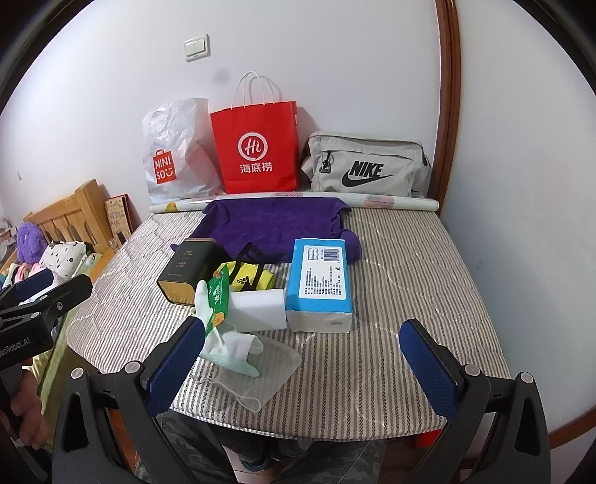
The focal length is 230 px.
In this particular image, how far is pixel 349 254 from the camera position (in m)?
0.43

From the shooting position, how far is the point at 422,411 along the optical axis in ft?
0.72

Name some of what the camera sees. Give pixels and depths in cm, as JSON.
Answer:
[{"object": "green packet", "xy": [217, 302], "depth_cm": 26.8}, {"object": "yellow pouch", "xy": [250, 280], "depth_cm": 38.5}, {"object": "grey Nike bag", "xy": [367, 166], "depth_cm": 56.7}, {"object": "dark tea tin", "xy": [188, 270], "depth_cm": 34.9}, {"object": "striped mattress", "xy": [410, 261], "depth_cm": 43.8}, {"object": "purple cloth", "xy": [272, 227], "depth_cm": 53.5}]

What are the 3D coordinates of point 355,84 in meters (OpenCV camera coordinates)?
(0.162, -0.514, 0.545)

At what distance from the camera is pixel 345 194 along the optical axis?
1.933ft

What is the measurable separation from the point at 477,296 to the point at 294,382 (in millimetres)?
379

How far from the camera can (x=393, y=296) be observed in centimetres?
37.2

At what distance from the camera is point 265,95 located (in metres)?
0.58

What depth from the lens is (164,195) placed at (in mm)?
615

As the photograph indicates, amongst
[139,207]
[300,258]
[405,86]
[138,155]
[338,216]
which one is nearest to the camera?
[300,258]

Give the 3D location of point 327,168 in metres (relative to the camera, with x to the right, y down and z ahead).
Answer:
(0.069, -0.232, 0.595)

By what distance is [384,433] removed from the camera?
206 mm

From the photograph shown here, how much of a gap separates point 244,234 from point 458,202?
2.168ft

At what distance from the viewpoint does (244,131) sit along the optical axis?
0.55 metres

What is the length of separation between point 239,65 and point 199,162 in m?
0.34

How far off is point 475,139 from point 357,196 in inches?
16.32

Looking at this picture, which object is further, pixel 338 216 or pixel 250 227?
pixel 250 227

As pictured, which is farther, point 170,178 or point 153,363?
point 170,178
